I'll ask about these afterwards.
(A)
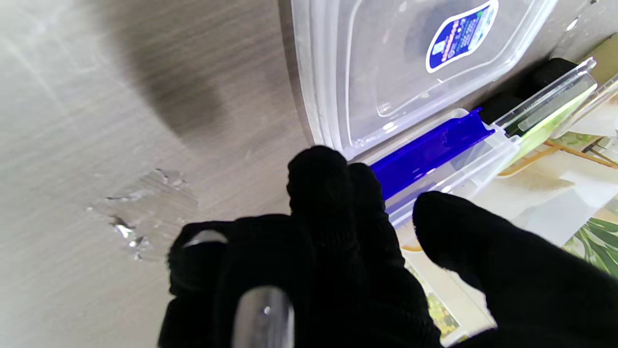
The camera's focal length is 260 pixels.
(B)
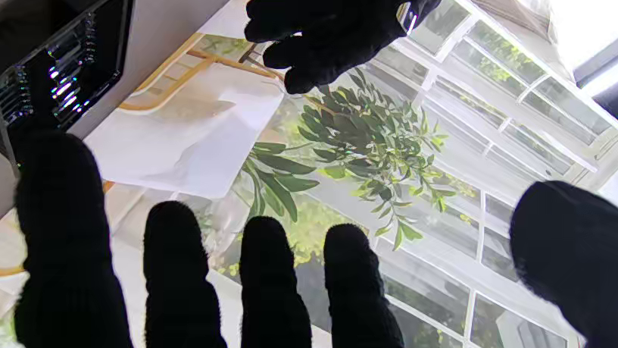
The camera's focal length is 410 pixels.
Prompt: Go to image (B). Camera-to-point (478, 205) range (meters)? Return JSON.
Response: {"answer_m": 0.756}

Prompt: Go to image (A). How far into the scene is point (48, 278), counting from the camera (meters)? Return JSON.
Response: {"answer_m": 0.145}

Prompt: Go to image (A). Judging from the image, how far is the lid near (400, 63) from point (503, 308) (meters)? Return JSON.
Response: {"answer_m": 0.148}

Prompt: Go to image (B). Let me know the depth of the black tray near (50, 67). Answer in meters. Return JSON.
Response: {"answer_m": 0.323}

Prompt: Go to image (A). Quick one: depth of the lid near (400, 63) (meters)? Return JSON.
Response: {"answer_m": 0.169}

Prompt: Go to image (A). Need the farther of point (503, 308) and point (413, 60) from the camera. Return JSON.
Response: {"answer": "point (413, 60)"}

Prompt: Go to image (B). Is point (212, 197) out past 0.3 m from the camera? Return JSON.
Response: {"answer": true}

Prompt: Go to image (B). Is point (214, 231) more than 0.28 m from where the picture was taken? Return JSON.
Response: {"answer": true}

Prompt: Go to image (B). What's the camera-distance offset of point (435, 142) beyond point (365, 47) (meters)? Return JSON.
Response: {"answer_m": 0.522}

